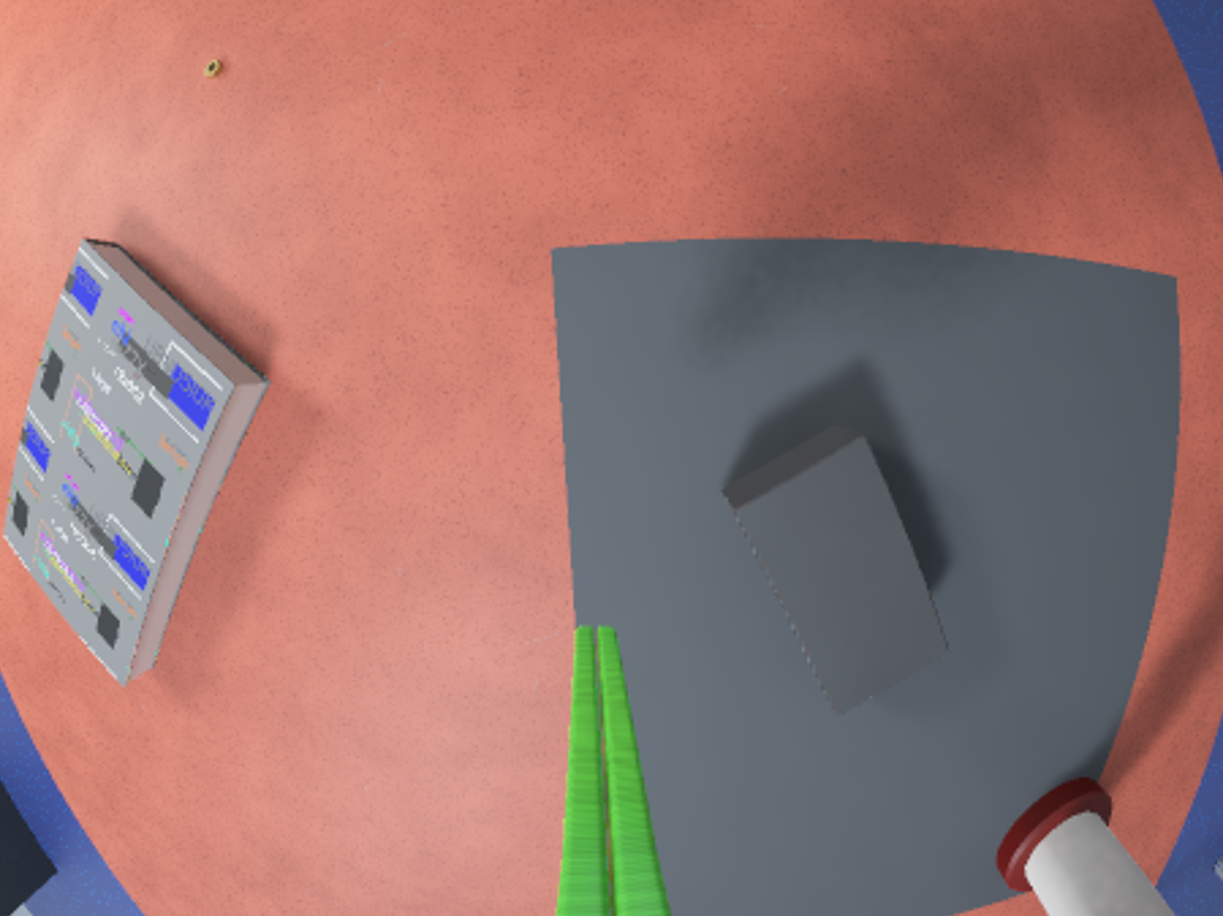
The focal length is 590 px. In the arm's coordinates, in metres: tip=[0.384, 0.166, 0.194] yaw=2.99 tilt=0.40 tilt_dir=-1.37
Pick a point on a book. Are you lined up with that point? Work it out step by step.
Book: pixel (123, 452)
Going straight down, the gripper lands at: (614, 530)
Offset right in the image ≈ -0.252 m
Offset up in the image ≈ 0.032 m
Image right, in the arm's axes = (cos(yaw), sin(yaw)) = (cos(2.99), sin(2.99)) = (-0.989, 0.151)
Image up, in the arm's axes = (-sin(yaw), cos(yaw)) = (-0.151, -0.989)
Move = offset right · image right + offset up · image up = -0.252 · (-0.989, 0.151) + 0.032 · (-0.151, -0.989) = (0.244, -0.070) m
Goal = tip + move = (0.384, 0.166) + (0.244, -0.070) = (0.628, 0.096) m
Distance to move = √(0.244² + (-0.070)²) = 0.254 m
Lined up (within 0.02 m)? 0.254 ≥ 0.02, so no
